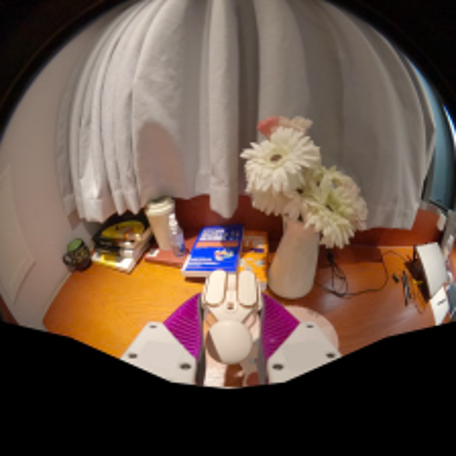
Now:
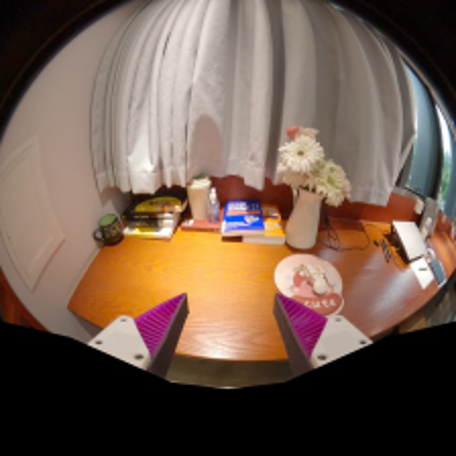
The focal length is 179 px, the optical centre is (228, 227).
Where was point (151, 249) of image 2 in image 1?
[111, 281]
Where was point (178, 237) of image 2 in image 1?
[139, 270]
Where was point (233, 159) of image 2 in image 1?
[203, 174]
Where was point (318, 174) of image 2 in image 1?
[309, 192]
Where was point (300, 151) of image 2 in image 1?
[276, 155]
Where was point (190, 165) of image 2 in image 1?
[141, 187]
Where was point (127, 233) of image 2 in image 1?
[94, 259]
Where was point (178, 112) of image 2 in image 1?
[118, 123]
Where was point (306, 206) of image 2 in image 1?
[295, 242]
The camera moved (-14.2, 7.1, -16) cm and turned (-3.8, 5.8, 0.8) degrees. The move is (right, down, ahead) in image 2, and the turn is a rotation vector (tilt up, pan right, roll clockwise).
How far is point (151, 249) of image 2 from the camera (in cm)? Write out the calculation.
Same point in image 1: (111, 281)
Lens distortion: too large to triangulate
Estimated depth ≈ 58.4 cm
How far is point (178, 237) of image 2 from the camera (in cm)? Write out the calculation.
Same point in image 1: (139, 270)
Lens distortion: too large to triangulate
Estimated depth ≈ 64.0 cm
